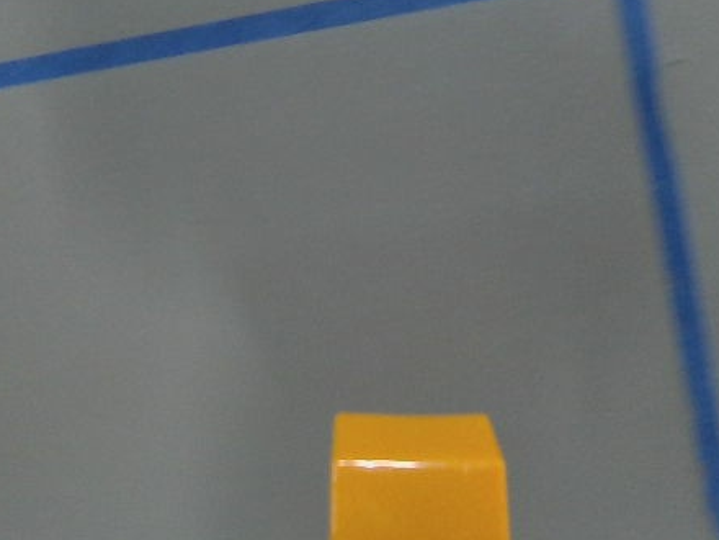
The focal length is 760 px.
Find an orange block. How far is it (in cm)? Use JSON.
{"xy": [420, 508], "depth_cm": 13.3}
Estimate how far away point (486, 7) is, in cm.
26.9
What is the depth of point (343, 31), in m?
0.275
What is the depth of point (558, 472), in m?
0.269
